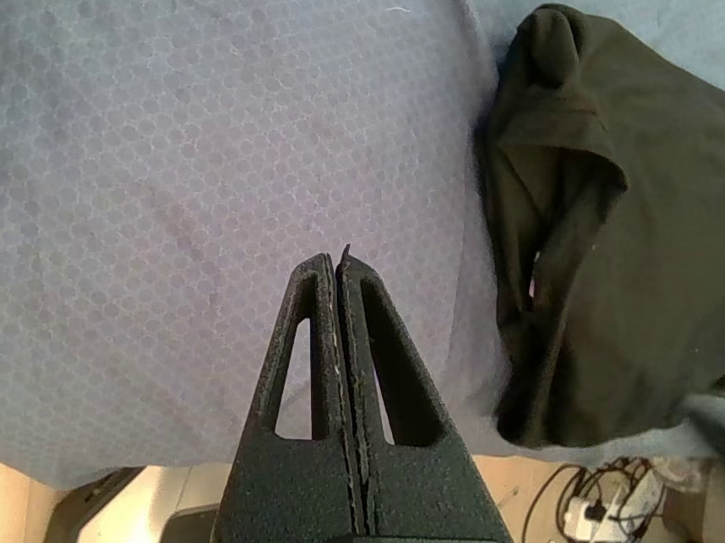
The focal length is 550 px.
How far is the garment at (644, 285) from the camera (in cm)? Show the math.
Physical span ≈ 24.9 cm
Opposite edges: (644, 43), (644, 431)
Span in pixels = 431 - 43 = 388 px
Distance from the camera = focal length · physical span / span in pixels = 550 · 24.9 / 388 = 35.3 cm
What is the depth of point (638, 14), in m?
0.386
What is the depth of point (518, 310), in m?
0.309
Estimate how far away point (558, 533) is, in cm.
119.3
